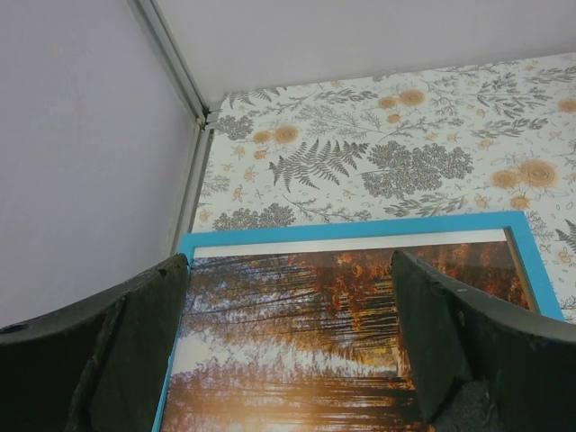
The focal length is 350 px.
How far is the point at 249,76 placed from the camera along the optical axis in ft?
2.102

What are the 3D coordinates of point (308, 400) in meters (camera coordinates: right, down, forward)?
(0.015, 0.187, 0.358)

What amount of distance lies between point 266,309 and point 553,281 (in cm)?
32.2

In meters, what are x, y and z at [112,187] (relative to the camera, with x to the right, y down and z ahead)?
(-0.228, -0.037, 0.444)

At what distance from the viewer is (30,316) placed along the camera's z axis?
31.9cm

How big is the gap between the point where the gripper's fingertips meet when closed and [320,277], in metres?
0.285

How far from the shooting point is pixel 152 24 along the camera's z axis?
53.9 centimetres

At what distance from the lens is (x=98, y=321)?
81 millimetres

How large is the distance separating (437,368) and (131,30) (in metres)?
0.577

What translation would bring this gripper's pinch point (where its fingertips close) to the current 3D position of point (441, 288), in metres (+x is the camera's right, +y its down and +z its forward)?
(0.045, 0.001, -0.047)

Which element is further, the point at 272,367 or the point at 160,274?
the point at 272,367

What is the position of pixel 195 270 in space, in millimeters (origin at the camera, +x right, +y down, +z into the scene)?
(-128, 70, 463)

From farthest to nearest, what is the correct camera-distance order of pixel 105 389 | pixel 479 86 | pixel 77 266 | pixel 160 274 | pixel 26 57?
1. pixel 479 86
2. pixel 77 266
3. pixel 26 57
4. pixel 160 274
5. pixel 105 389

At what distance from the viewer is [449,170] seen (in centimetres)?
48.8

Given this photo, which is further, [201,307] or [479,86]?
[479,86]

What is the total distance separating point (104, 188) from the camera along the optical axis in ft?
1.406

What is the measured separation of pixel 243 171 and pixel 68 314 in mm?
484

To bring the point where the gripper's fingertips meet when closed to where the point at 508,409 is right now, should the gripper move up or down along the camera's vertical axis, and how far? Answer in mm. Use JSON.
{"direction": "down", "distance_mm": 19}

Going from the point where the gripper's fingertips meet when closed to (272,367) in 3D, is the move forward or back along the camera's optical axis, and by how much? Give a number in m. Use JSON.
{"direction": "forward", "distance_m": 0.232}

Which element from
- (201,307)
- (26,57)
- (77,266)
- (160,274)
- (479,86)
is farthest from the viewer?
(479,86)

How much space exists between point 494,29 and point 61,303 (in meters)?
0.701

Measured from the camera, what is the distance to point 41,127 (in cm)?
34.4

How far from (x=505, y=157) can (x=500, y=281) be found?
19.4cm

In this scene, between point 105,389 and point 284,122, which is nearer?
point 105,389

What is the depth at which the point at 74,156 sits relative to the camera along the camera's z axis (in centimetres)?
38.2

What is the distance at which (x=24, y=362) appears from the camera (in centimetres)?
5.9

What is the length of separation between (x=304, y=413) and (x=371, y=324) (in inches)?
4.49
